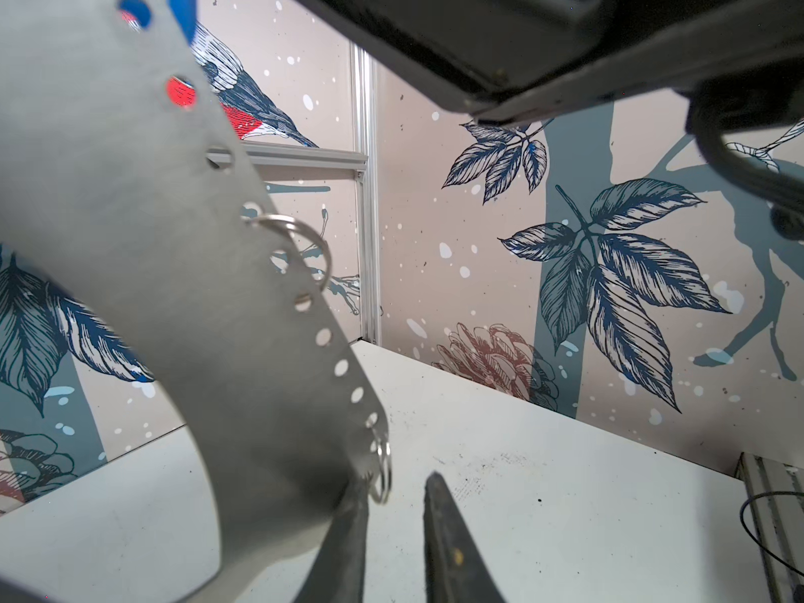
My fingers reach the grey D-shaped slotted plate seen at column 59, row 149 once I move 4.8cm left, 8.3cm up and 0.8cm back.
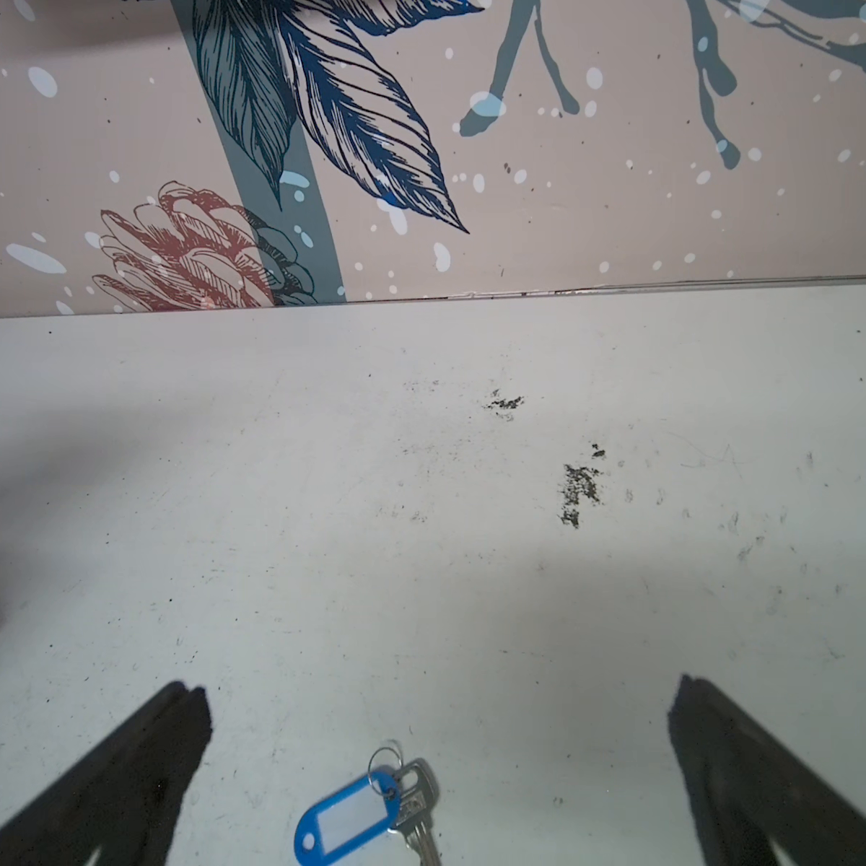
My fingers reach the blue-tagged key once I move 3.5cm left, 15.6cm down and 6.0cm forward.
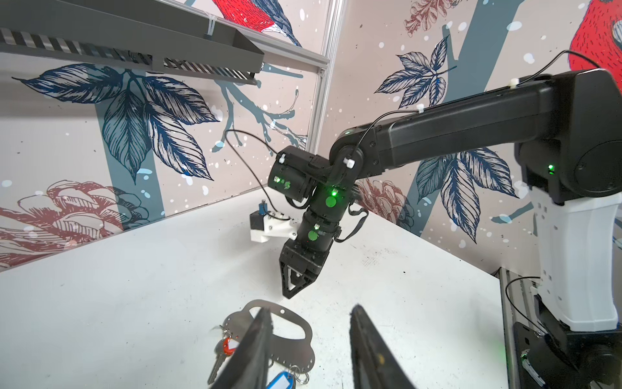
My fingers reach the silver key once I move 13.0cm left, 25.2cm down and 12.9cm forward.
